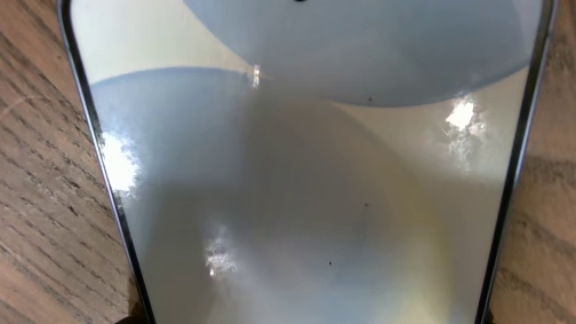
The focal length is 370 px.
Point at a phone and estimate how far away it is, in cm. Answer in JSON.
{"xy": [309, 125], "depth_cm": 6.4}
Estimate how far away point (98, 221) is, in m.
0.08
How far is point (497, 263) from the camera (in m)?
0.08
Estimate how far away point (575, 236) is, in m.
0.08
